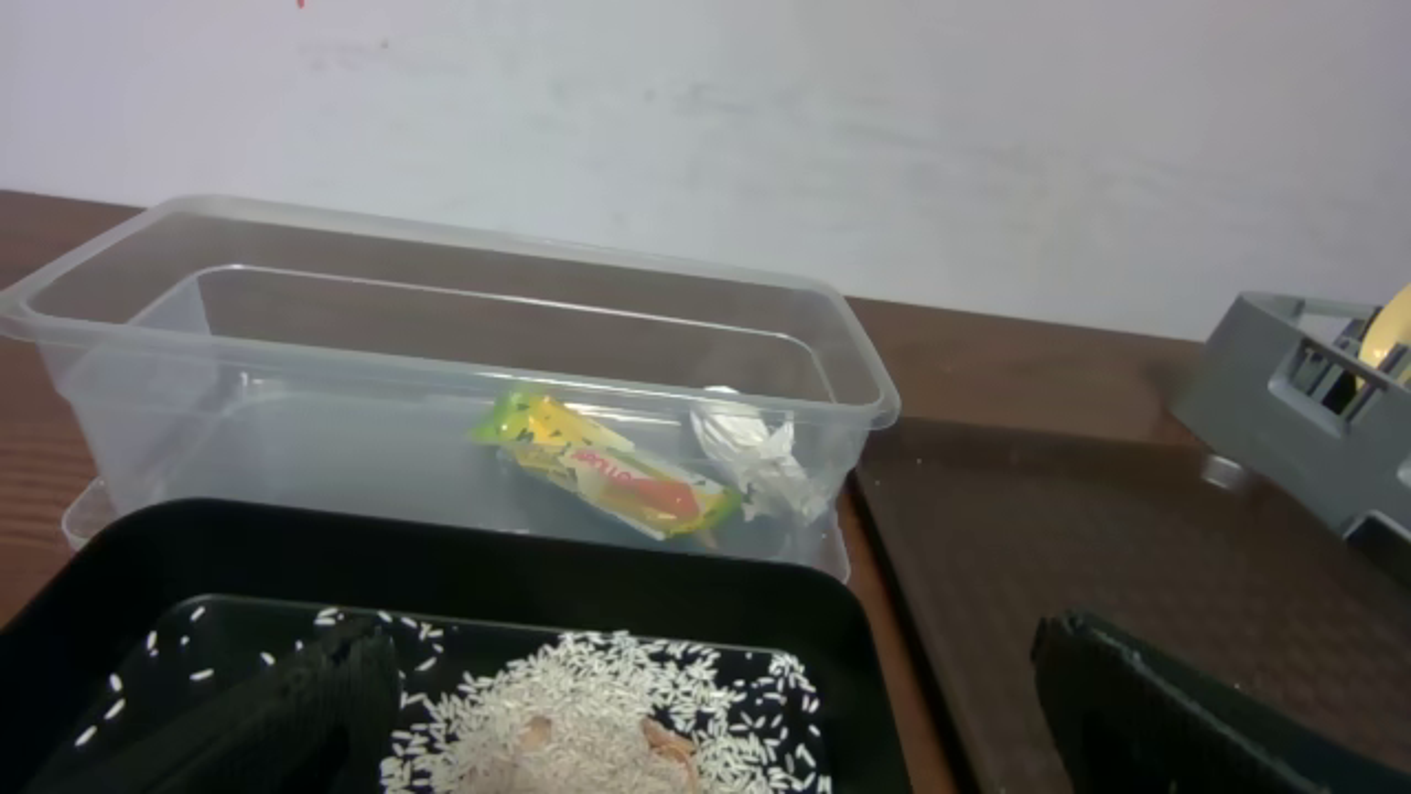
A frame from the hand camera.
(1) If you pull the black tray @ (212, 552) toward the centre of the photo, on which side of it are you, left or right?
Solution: right
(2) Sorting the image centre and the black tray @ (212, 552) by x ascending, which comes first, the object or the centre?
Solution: the object
